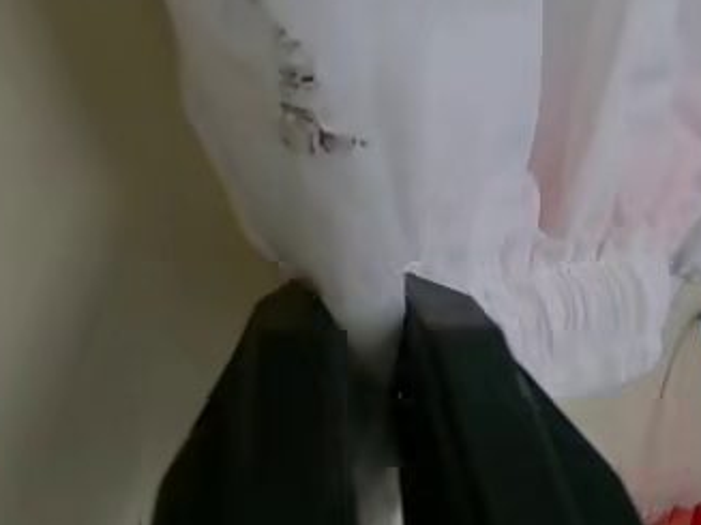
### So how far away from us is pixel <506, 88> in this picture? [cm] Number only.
11.6

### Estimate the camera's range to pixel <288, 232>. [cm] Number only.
7.7

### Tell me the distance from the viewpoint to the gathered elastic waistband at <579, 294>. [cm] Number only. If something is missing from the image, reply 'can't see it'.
14.2

